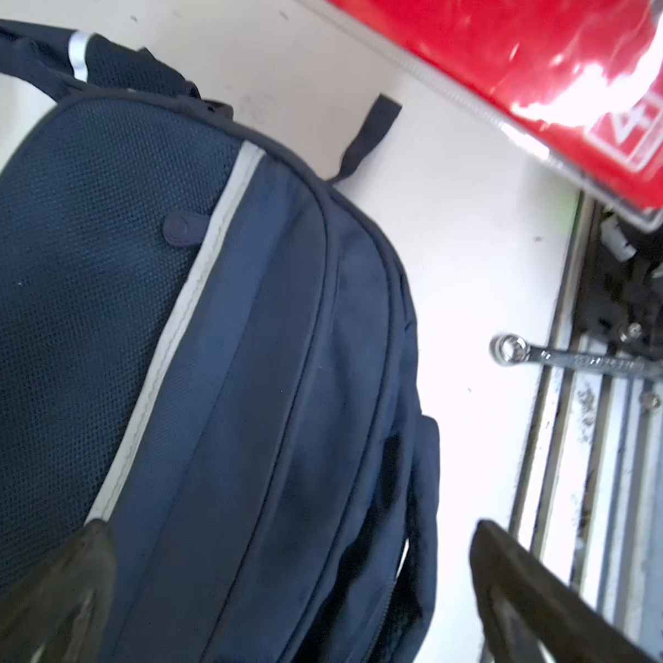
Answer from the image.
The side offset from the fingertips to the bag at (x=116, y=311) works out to seven centimetres to the left.
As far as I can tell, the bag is fifteen centimetres from the camera.
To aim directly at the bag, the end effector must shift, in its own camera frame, up.
